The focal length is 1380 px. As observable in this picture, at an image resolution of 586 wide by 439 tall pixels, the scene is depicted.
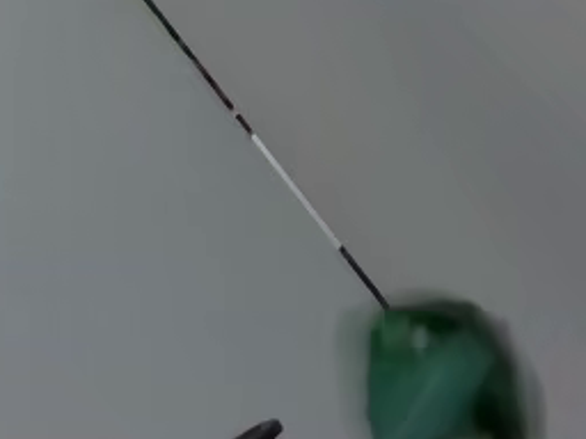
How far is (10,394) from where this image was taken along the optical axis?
828 millimetres

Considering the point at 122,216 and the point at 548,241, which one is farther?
the point at 122,216

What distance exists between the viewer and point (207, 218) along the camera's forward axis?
0.90 m

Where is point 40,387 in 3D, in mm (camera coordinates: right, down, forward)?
(-153, 102, 835)

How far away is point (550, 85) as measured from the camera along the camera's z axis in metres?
0.69

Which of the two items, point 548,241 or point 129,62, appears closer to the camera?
point 548,241

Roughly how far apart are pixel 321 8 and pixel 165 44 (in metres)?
0.17

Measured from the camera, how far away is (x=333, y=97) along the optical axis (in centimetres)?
83.5

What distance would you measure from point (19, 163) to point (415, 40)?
0.909ft

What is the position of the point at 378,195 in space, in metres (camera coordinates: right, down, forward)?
(0.052, -0.015, 0.856)

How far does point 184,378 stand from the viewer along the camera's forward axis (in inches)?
34.07

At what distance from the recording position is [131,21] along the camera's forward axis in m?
0.92

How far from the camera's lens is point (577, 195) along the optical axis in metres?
0.72

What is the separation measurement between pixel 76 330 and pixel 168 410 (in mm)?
75

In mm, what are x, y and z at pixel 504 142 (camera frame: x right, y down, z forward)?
(110, -41, 739)

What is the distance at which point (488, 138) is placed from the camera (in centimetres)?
74.6

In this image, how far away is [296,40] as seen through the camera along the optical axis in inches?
32.73

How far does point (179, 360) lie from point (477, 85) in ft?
0.88

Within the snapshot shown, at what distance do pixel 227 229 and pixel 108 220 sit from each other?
3.11 inches

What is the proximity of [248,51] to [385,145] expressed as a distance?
11.9cm
